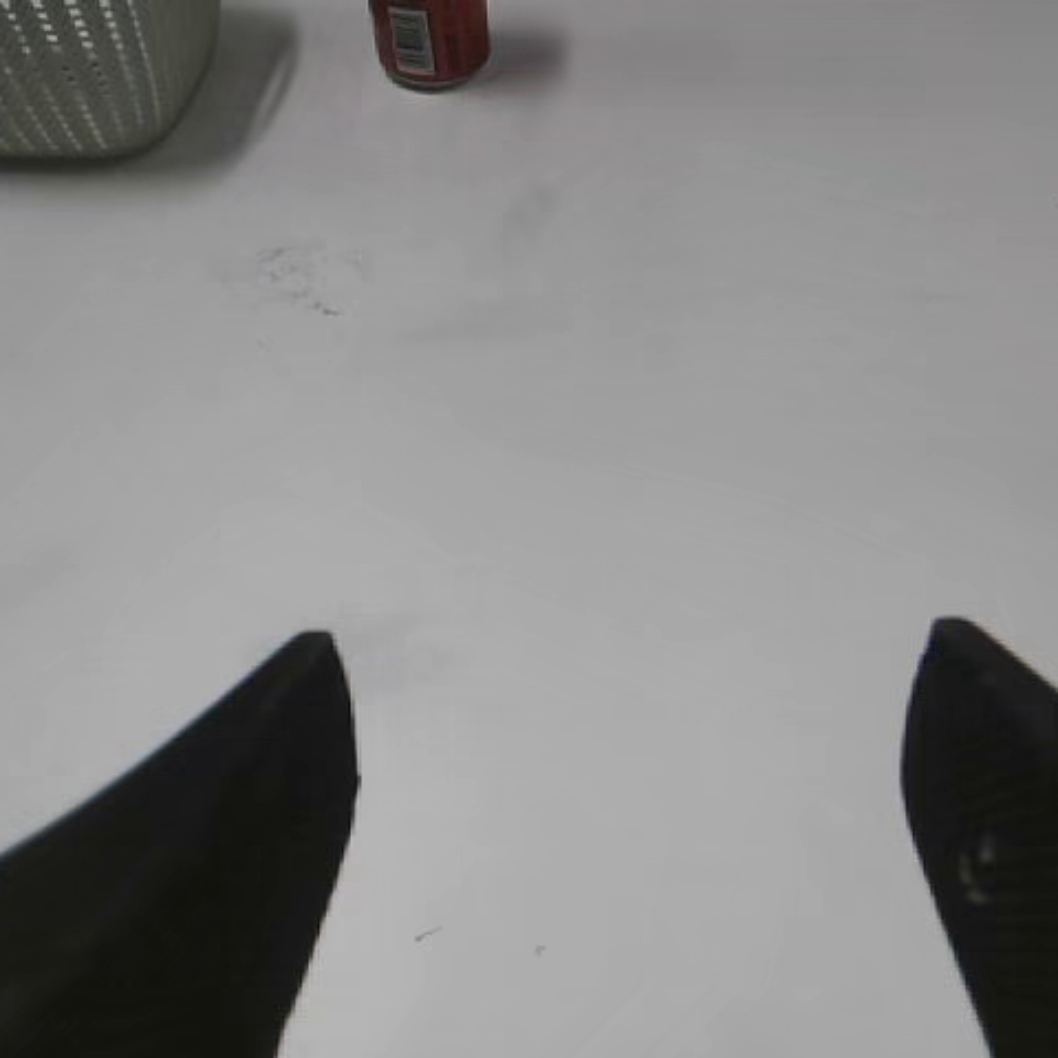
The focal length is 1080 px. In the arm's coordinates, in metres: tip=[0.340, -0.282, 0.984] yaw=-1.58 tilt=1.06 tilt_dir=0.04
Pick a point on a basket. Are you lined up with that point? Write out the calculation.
Basket: at (42, 78)
Spot straight below the gripper: (694, 1035)
Error right in the picture ≈ -0.245 m
Error up in the picture ≈ 0.345 m
Picture right, in the arm's axes = (cos(yaw), sin(yaw)) = (cos(-1.58), sin(-1.58)) = (-0.009, -1.000)
Picture up, in the arm's axes = (-sin(yaw), cos(yaw)) = (1.000, -0.009)
Move = error right · picture right + error up · picture up = -0.245 · (-0.009, -1.000) + 0.345 · (1.000, -0.009) = (0.347, 0.242) m
Target = tip + move = (0.340, -0.282) + (0.347, 0.242) = (0.687, -0.040) m
Distance to move = √(0.347² + 0.242²) = 0.423 m
Lined up (within 0.02 m)? 0.423 ≥ 0.02, so no
